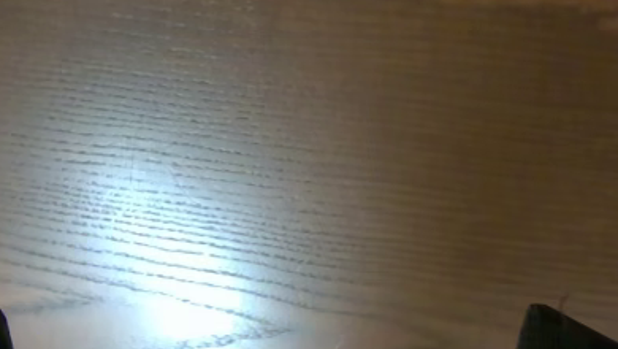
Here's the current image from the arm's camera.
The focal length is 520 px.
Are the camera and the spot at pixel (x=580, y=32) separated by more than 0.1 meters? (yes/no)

yes

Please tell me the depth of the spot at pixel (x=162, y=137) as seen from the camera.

I'd say 0.249 meters.

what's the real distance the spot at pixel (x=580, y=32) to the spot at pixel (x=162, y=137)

Close to 0.202 meters.

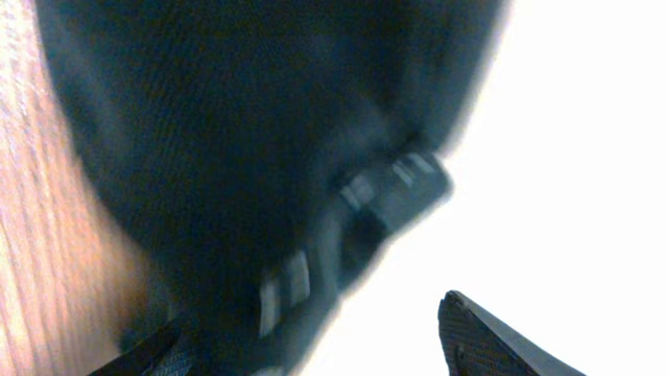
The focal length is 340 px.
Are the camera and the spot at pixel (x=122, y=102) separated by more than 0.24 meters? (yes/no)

no

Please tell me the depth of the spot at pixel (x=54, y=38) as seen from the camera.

I'd say 0.103 meters.

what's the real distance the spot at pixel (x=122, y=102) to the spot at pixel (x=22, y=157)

Close to 0.036 meters.

